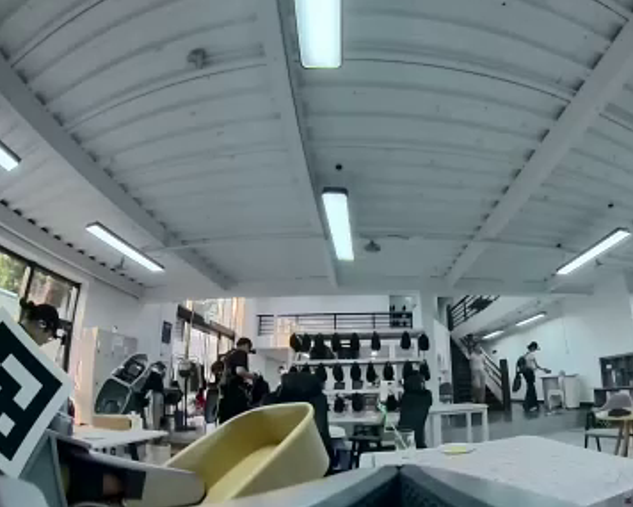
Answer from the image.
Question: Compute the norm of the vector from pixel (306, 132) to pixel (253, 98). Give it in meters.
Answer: 0.47 meters

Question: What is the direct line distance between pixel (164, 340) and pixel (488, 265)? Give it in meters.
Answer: 6.50 meters

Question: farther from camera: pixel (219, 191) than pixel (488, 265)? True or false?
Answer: false

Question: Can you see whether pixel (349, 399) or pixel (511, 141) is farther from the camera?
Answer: pixel (349, 399)

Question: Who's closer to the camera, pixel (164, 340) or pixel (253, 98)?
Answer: pixel (253, 98)

